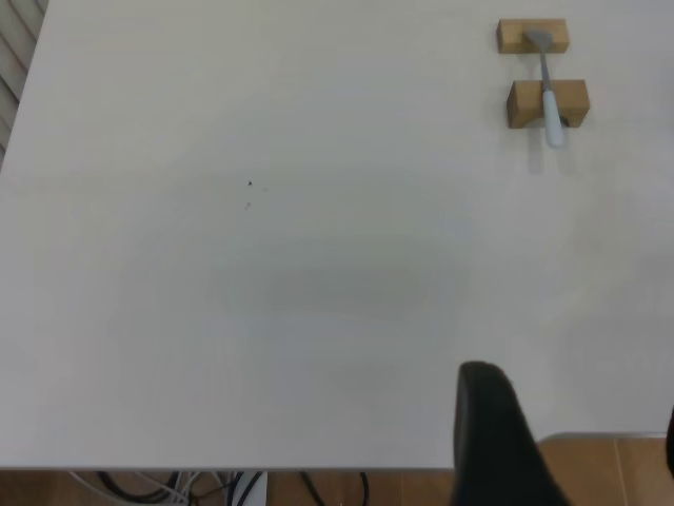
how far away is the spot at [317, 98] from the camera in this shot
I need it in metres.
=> 0.598
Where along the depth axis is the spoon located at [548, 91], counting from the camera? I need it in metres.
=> 0.553
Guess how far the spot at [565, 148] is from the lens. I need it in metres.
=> 0.569
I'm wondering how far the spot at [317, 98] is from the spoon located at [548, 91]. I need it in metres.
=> 0.203
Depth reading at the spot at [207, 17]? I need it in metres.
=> 0.644
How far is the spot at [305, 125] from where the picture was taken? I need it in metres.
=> 0.585
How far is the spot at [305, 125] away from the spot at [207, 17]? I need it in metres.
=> 0.166
